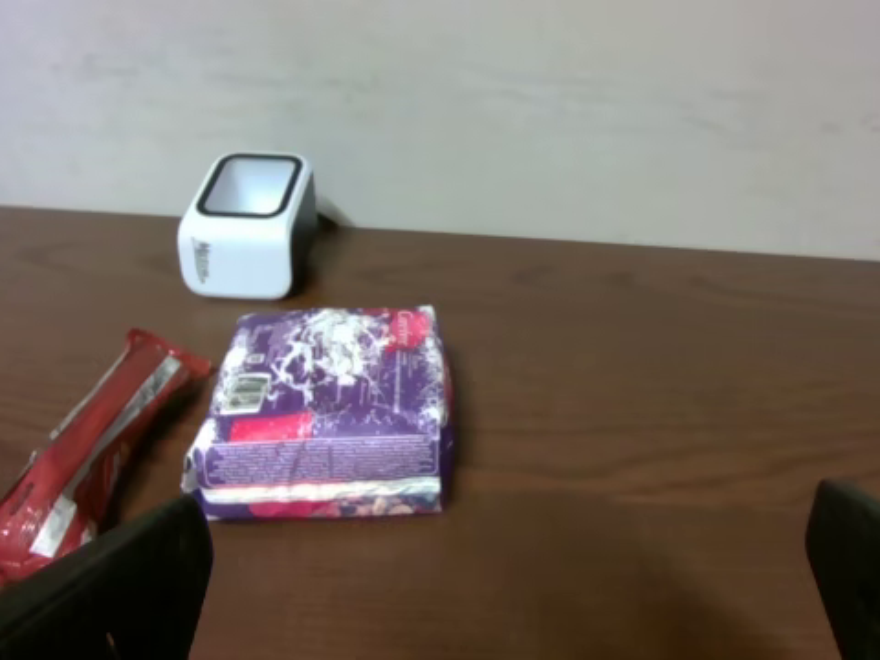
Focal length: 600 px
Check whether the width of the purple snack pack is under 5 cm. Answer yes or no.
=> No
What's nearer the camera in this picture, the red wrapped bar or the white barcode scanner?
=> The red wrapped bar
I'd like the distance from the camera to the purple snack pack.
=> 28.1 cm
